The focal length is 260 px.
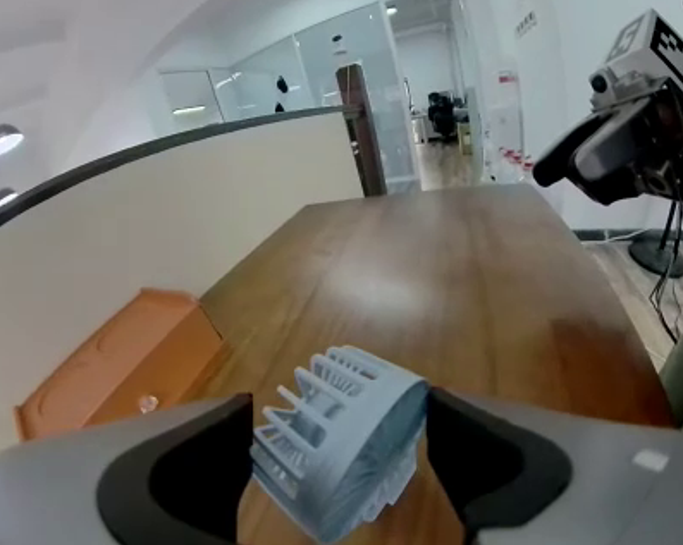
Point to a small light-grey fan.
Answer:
[336,440]

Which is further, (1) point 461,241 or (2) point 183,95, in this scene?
(2) point 183,95

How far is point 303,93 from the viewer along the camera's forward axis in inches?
126.86

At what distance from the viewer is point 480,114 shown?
2.579 metres

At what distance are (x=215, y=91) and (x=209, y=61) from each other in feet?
1.607

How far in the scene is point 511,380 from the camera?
7.16 inches

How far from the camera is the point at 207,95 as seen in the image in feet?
10.204

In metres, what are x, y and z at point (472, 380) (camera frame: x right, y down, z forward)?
(0.109, 0.091, 0.194)

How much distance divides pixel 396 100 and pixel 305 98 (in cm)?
128.3

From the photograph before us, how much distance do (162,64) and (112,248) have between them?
384.5 centimetres

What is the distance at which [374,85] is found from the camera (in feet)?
9.539

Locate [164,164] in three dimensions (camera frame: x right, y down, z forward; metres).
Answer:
(-0.291, -0.177, 0.361)

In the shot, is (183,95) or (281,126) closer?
(281,126)

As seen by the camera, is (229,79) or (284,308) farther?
(229,79)

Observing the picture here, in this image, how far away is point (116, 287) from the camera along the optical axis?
300 millimetres

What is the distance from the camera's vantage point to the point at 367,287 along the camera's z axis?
340mm

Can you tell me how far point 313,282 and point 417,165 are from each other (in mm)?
3514

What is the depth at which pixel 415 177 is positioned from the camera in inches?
135.60
